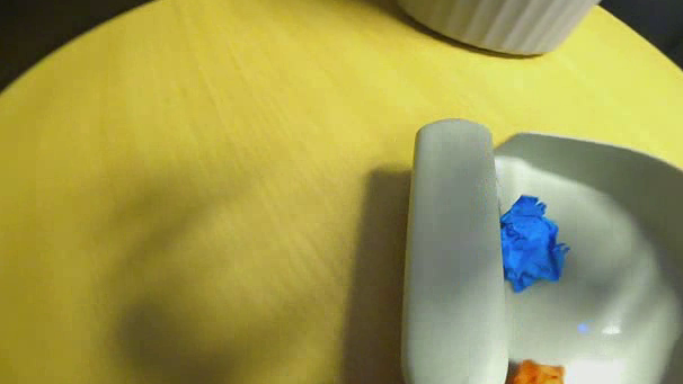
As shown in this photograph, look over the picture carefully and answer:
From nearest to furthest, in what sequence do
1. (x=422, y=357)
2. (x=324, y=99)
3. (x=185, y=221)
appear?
(x=422, y=357) < (x=185, y=221) < (x=324, y=99)

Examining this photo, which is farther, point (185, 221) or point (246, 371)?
point (185, 221)

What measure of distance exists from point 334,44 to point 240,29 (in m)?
0.086

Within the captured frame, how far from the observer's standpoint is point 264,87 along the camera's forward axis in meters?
0.232

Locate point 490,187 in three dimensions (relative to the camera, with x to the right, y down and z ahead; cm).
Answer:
(5.5, -0.3, 12.6)

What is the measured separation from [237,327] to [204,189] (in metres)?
0.085

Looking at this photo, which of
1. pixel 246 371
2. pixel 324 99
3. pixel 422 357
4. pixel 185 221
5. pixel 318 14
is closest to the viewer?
pixel 422 357

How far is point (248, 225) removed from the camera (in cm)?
18.4

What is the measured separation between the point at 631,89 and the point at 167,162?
0.385m

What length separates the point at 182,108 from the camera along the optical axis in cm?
22.5

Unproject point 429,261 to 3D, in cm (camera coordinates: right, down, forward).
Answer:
(2.9, 2.6, 11.5)

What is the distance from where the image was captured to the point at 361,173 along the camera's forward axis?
197 mm

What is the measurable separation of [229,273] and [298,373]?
64 millimetres

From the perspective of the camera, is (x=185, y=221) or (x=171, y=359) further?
(x=185, y=221)

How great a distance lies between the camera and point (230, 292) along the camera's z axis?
0.168 meters

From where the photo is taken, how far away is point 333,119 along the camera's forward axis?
0.714 feet

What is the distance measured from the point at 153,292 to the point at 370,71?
0.672 feet

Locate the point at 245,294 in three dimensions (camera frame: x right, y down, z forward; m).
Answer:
(-0.050, 0.054, 0.167)

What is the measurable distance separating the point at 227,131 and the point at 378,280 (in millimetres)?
136

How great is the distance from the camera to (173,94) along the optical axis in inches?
9.13

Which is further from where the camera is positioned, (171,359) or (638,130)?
(638,130)

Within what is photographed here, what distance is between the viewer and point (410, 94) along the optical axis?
0.753ft

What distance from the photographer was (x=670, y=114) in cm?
23.4
